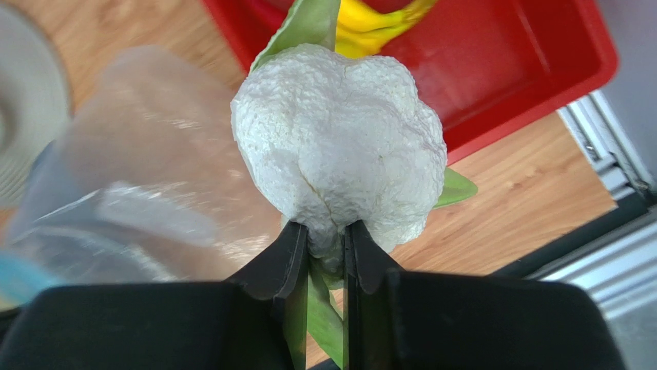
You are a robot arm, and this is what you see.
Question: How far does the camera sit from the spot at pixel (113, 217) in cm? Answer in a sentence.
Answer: The spot at pixel (113, 217) sits about 46.9 cm away.

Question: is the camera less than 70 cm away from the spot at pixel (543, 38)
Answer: Yes.

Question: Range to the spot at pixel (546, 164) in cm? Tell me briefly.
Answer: 38.9 cm.

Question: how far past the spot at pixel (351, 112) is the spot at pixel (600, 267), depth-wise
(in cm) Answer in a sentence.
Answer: That's about 28.1 cm.

